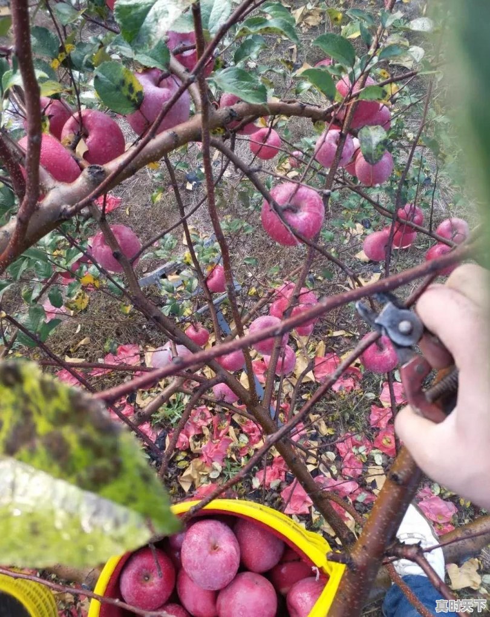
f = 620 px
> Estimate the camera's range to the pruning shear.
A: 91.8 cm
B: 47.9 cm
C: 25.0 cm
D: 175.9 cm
B
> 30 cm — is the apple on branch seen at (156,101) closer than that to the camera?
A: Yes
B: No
B
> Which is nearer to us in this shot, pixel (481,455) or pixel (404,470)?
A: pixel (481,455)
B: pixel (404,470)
A
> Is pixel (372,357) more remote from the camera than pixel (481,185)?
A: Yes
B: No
A
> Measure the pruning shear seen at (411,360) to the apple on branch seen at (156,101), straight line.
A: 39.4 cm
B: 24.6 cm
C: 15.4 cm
A
